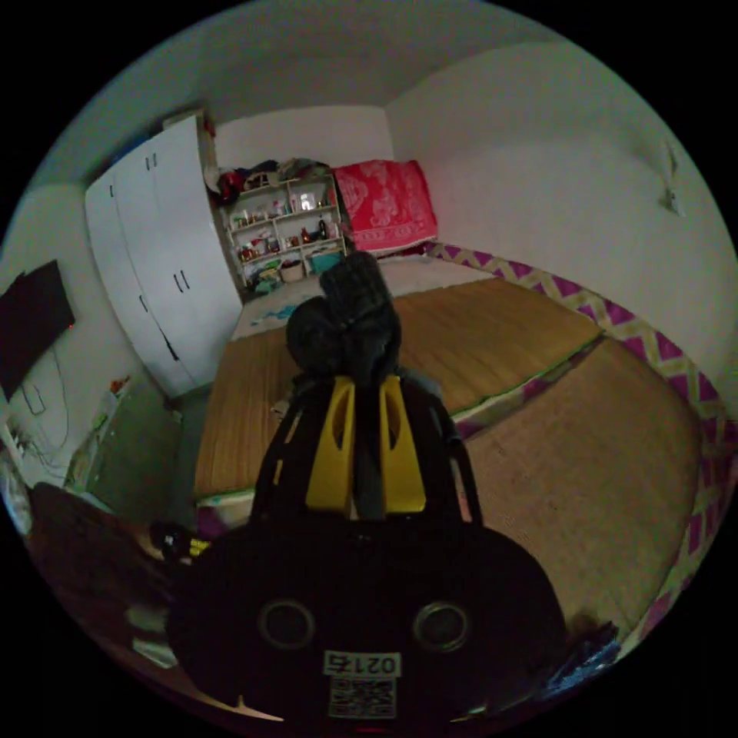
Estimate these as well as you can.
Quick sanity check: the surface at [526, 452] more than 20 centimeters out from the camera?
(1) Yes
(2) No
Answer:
(1) Yes
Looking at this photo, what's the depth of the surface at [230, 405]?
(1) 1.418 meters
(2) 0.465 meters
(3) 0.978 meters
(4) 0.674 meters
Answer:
(4) 0.674 meters
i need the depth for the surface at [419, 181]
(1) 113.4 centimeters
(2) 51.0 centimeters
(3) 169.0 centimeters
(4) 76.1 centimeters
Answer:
(3) 169.0 centimeters
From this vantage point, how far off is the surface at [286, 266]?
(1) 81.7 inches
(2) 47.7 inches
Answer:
(1) 81.7 inches
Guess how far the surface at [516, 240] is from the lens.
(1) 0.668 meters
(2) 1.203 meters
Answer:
(2) 1.203 meters
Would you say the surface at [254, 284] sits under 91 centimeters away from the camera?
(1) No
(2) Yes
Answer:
(1) No
